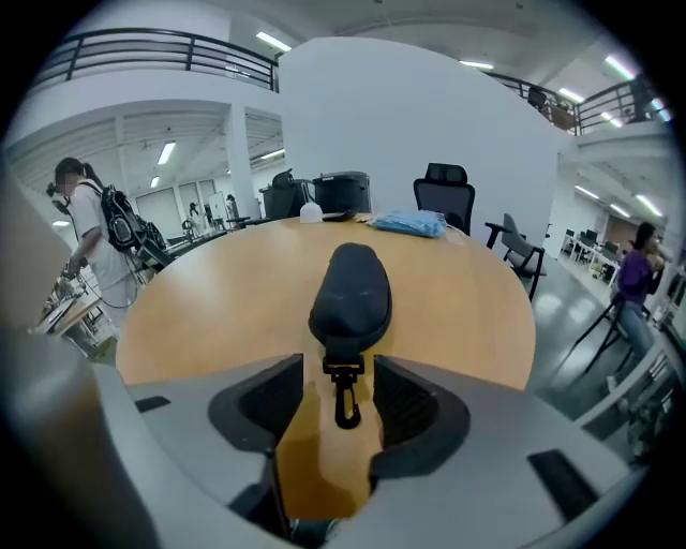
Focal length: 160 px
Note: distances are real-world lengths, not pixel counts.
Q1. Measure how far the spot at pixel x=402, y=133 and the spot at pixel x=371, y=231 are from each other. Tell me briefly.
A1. Just about 1947 mm.

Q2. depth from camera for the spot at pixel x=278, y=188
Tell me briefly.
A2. 1366 mm, roughly.

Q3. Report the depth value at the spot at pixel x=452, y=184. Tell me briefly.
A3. About 1050 mm.

